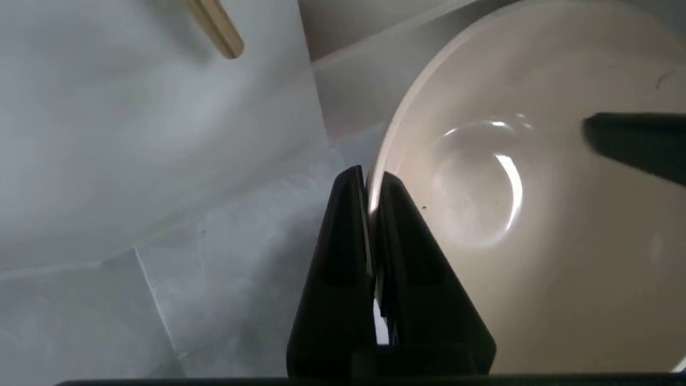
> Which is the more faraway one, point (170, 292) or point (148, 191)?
Point (170, 292) is further away.
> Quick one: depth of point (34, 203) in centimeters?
Depth: 24.4 centimetres.
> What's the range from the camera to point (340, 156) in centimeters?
66.2 centimetres from the camera.
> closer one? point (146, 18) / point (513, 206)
Point (146, 18) is the nearer one.
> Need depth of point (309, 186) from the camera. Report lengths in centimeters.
Somewhere near 66.3 centimetres.
